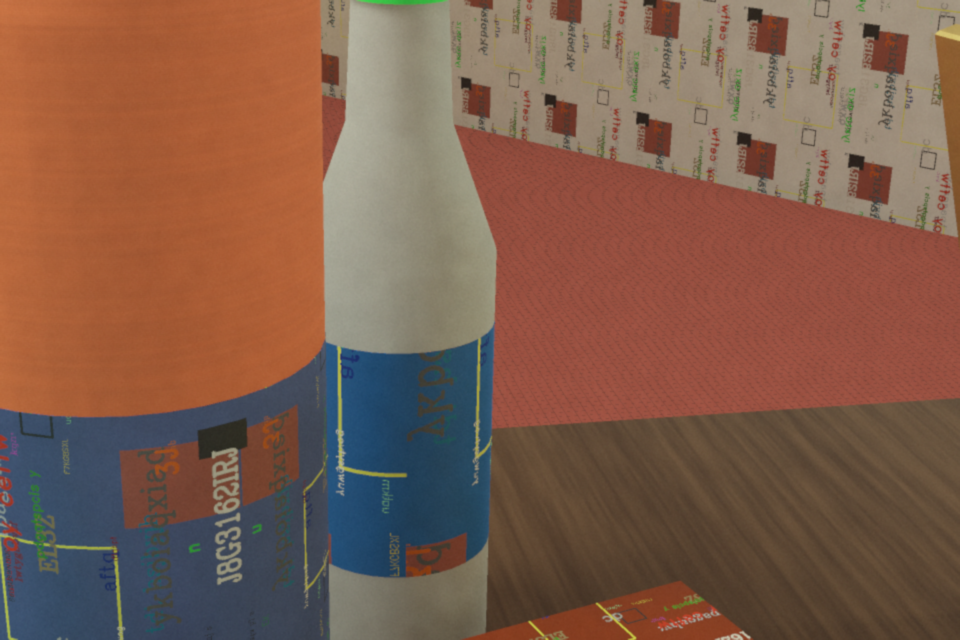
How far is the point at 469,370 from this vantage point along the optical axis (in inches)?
17.74

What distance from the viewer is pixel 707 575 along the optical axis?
54.9 centimetres

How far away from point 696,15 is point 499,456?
9.634ft

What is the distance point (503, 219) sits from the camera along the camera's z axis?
10.482ft

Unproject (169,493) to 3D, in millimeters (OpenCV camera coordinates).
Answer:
(-63, 35, 305)

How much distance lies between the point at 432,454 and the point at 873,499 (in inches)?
9.33

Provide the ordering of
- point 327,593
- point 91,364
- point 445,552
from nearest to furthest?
point 91,364, point 327,593, point 445,552

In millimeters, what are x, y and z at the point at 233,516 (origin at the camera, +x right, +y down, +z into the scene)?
(-52, 41, 314)

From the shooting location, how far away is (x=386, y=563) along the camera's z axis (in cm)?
46.2

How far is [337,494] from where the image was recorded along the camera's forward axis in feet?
1.51

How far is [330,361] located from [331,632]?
0.09 metres

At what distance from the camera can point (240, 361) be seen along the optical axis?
0.998ft

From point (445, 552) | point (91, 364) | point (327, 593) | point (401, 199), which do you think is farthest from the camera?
point (445, 552)

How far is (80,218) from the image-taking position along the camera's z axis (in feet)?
0.92

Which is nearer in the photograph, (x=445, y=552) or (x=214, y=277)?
(x=214, y=277)

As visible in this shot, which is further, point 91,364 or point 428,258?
point 428,258

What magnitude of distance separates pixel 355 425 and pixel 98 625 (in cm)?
14.6

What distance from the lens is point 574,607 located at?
0.53 meters

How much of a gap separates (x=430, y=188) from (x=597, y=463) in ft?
0.77

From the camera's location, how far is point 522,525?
0.58 m

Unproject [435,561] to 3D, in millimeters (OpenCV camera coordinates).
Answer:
(-14, 75, 466)

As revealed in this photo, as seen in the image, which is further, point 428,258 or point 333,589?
point 333,589

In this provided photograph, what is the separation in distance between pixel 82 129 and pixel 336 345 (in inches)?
6.90
